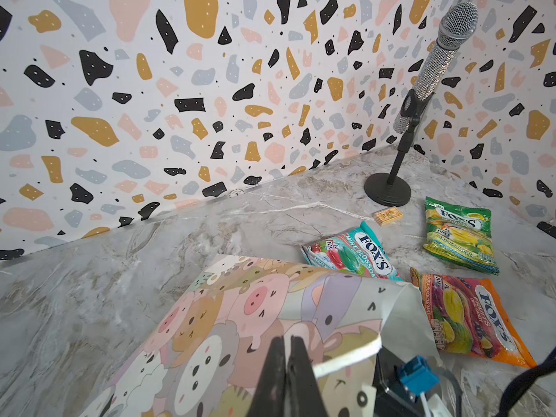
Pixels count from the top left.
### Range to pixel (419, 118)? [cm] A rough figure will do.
47

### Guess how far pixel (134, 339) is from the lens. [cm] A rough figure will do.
36

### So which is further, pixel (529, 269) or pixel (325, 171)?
pixel (325, 171)

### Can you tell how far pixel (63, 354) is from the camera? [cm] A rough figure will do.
34

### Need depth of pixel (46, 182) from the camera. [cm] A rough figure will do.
43

